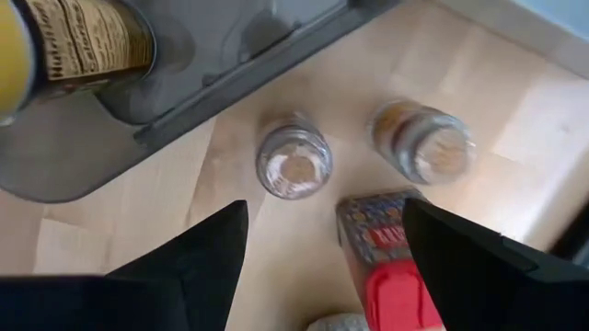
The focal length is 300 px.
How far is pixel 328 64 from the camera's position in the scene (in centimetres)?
18.2

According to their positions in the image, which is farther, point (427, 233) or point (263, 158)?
point (263, 158)

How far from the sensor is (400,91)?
19.1 centimetres

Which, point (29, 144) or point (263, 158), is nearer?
point (263, 158)

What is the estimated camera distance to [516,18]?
180 mm

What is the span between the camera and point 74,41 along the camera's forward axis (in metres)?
0.103

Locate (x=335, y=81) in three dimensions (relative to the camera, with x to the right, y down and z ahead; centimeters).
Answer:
(2.7, -5.3, 18.6)

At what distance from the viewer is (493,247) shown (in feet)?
0.224

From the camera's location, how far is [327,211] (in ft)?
0.724

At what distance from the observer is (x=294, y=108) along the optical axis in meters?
0.190

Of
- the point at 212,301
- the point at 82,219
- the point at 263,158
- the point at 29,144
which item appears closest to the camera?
the point at 212,301

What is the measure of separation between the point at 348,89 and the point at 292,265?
0.140 metres

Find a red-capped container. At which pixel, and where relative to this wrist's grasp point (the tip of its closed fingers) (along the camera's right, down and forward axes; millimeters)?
(386, 267), offset (37, 33, 41)

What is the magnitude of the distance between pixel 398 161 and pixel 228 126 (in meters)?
0.105

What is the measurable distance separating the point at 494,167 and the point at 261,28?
19.0 cm

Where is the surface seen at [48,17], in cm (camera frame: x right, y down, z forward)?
(-7.7, -4.6, 9.2)

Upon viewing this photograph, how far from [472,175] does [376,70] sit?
0.109 metres

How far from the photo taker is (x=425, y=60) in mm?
185
